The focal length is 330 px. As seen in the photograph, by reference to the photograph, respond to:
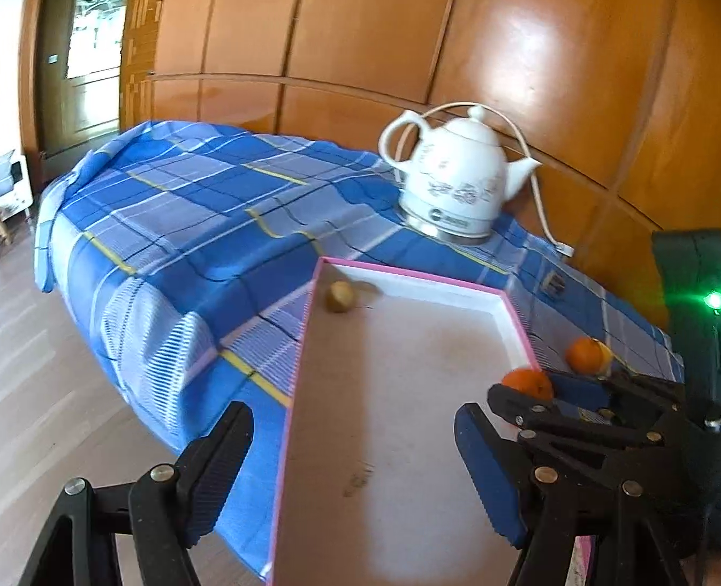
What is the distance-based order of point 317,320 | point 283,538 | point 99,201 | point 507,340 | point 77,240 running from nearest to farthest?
point 283,538 < point 317,320 < point 507,340 < point 77,240 < point 99,201

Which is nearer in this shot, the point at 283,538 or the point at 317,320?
the point at 283,538

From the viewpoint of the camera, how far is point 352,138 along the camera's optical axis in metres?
0.683

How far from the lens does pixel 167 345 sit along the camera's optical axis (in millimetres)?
215

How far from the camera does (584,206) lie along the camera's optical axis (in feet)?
1.597

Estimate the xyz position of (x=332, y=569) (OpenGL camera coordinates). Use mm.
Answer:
(-14, -142, -125)

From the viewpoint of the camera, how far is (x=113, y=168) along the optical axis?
0.493 meters

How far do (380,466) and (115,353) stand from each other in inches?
10.41

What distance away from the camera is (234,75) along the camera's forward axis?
0.742 meters

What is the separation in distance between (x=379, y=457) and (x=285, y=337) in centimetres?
11.8

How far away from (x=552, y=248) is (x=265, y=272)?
1.716ft

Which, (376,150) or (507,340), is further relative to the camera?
(376,150)

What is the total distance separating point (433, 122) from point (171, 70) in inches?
39.21

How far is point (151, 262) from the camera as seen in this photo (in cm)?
28.4

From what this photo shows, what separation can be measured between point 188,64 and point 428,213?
1.015 m

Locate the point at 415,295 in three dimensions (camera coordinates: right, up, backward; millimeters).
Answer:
(53, -3, -316)

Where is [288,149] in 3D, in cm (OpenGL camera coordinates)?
(-15.7, 32.1, -67.2)

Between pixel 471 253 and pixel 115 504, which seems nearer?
pixel 115 504

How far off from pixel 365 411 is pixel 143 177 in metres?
0.551

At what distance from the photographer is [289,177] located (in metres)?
0.530

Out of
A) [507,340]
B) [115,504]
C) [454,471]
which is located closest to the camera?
[115,504]

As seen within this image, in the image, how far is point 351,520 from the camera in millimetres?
151

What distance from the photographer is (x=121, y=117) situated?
179.5cm
